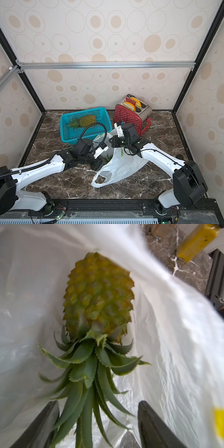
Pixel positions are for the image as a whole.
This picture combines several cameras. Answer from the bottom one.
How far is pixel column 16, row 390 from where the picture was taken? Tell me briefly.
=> In camera coordinates, pixel column 16, row 390 has a depth of 163 mm.
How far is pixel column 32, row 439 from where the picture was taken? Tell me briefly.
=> In camera coordinates, pixel column 32, row 439 has a depth of 58 mm.
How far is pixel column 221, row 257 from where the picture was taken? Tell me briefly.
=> In camera coordinates, pixel column 221, row 257 has a depth of 500 mm.
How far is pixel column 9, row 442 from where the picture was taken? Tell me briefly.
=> In camera coordinates, pixel column 9, row 442 has a depth of 147 mm.
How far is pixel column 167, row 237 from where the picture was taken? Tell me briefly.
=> In camera coordinates, pixel column 167, row 237 has a depth of 411 mm.
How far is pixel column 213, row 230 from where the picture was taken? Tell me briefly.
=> In camera coordinates, pixel column 213, row 230 has a depth of 326 mm.
